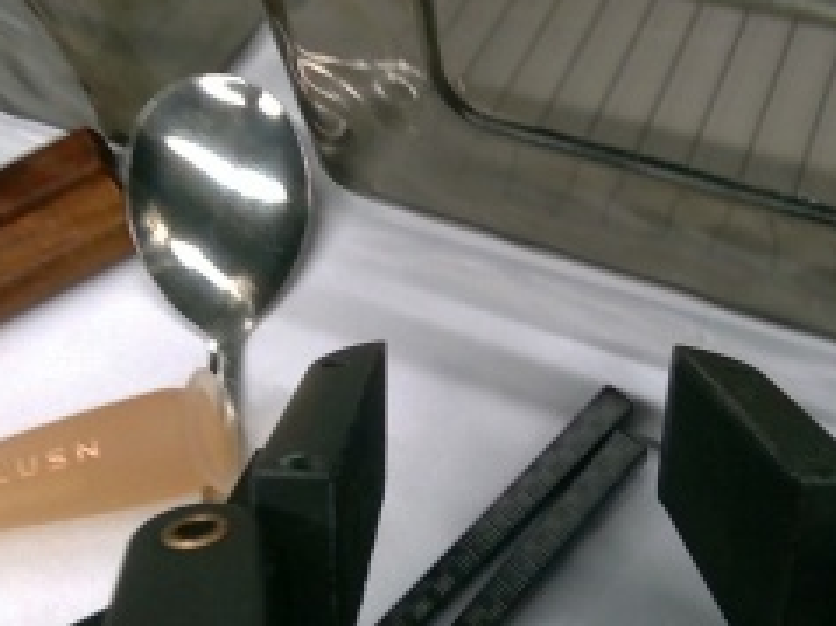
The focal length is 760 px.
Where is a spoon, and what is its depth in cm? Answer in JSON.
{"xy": [218, 218], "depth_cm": 14.5}
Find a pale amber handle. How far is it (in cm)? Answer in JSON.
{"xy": [8, 487], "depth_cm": 12.0}
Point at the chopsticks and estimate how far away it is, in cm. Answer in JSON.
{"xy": [501, 582], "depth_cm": 11.5}
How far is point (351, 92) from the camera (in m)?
0.129
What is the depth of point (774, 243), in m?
0.115
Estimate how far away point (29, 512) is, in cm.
12.1
